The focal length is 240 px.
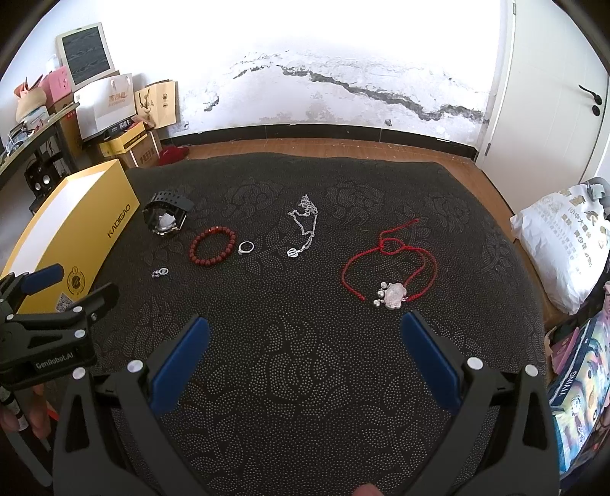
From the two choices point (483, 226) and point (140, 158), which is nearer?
point (483, 226)

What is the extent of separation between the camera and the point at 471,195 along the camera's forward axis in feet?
1.203

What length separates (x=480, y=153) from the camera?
4.167 ft

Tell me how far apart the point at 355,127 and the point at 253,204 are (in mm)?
1347

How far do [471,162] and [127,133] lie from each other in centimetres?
234.5

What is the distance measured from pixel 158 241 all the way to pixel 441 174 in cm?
52.9

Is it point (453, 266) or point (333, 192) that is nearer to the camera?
point (453, 266)

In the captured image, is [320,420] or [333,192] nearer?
[320,420]

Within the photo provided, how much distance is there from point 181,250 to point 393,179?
0.362 meters

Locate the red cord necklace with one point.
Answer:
(389, 263)

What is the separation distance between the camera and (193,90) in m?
1.189

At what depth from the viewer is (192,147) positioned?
150.5 cm

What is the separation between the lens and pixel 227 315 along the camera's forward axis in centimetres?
22.8

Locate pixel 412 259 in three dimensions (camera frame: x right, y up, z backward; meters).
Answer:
(0.131, -0.011, -0.272)

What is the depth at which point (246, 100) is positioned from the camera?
4.214 feet

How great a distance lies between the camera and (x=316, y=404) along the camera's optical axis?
0.172 metres

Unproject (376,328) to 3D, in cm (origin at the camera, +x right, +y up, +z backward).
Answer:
(6.9, -7.7, -21.8)

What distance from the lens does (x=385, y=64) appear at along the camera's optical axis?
103.8 cm
